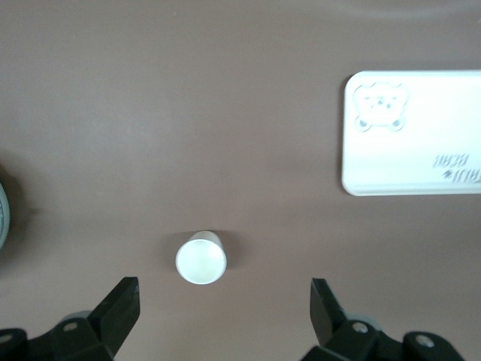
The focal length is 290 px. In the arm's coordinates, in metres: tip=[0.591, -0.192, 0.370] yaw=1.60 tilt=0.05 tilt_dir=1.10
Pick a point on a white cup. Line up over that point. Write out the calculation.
White cup: pixel (201, 259)
Where the gripper would land: (228, 194)
Error right in the picture: about -0.047 m
Error up in the picture: about -0.093 m
Picture right, in the arm's axes = (cos(yaw), sin(yaw)) = (cos(1.60), sin(1.60)) = (-0.029, 1.000)
Picture up, in the arm's axes = (-sin(yaw), cos(yaw)) = (-1.000, -0.029)
Move = error right * picture right + error up * picture up = -0.047 * (-0.029, 1.000) + (-0.093) * (-1.000, -0.029) = (0.094, -0.044) m
Goal = tip + move = (0.591, -0.192) + (0.094, -0.044) = (0.685, -0.236) m
Distance to move = sqrt(0.094^2 + (-0.044)^2) = 0.104 m
Lined up already (within 0.02 m)? 0.104 >= 0.02, so no
